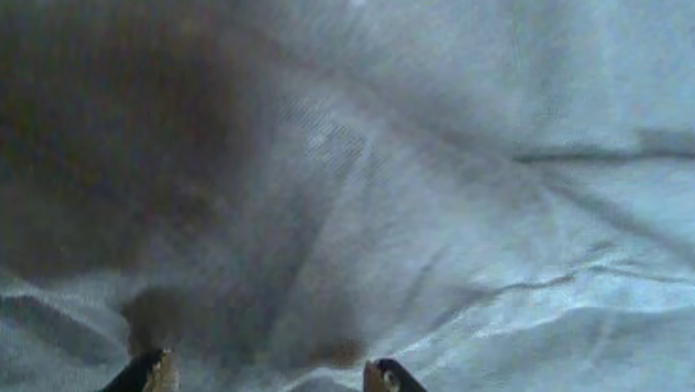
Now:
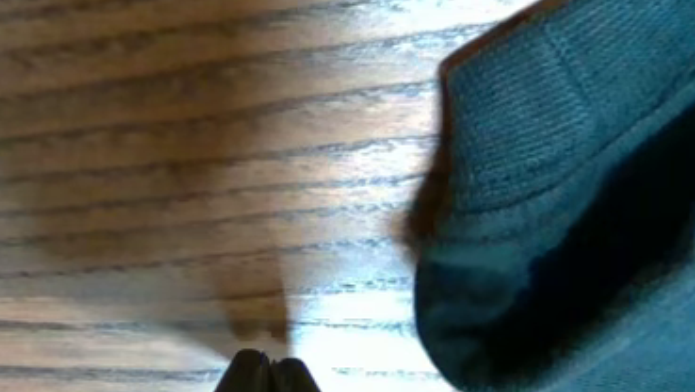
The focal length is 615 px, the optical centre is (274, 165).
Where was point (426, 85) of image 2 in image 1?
out of view
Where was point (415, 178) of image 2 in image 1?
out of view
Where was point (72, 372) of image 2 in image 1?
out of view
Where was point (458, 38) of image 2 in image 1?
out of view
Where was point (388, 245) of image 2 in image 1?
out of view
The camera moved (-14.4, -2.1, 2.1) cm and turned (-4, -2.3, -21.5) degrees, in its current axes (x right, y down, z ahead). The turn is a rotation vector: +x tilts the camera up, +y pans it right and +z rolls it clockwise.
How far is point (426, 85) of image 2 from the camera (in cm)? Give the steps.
Match in image 1: out of view, so can't triangulate
Depth ≈ 8.6 cm
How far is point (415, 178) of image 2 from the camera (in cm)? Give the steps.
Match in image 1: out of view, so can't triangulate
Depth ≈ 9.1 cm
